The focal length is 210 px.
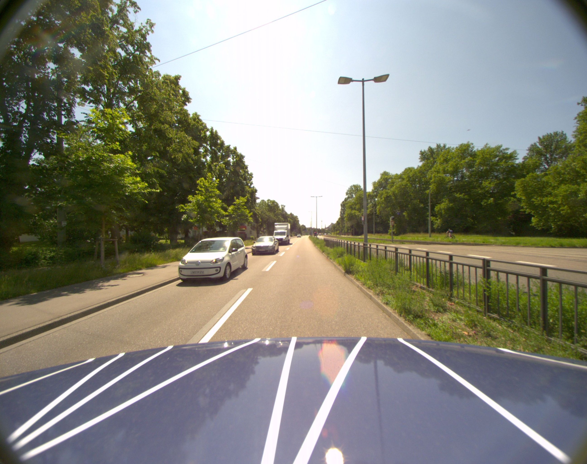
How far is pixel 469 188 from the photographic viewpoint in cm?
4862

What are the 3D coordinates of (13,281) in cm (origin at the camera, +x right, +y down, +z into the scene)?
(-755, 126, 555)

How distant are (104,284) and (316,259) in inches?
396

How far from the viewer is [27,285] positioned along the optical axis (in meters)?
5.59

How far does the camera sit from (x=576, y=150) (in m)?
33.0

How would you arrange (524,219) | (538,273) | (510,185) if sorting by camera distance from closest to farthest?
(538,273), (510,185), (524,219)

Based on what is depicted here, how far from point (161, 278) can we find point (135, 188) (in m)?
3.47

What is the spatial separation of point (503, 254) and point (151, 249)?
24940mm

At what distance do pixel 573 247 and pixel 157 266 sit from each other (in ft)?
97.9

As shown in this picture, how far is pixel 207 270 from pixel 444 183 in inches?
2483

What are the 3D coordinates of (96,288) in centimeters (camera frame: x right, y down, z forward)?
(-602, 165, 626)

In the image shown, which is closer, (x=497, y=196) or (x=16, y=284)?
(x=16, y=284)

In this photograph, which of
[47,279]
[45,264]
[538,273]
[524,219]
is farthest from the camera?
[524,219]

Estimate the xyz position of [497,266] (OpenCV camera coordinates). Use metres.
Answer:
(9.56, 1.51, 9.73)

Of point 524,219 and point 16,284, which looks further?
point 524,219

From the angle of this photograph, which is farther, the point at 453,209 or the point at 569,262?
the point at 453,209

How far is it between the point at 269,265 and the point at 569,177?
50.3 meters

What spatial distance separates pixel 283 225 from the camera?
103ft

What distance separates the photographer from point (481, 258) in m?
12.5

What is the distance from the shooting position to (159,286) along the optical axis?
669 cm

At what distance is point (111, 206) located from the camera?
7.59 meters

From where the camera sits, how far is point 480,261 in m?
11.3

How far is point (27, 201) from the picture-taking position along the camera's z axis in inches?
348
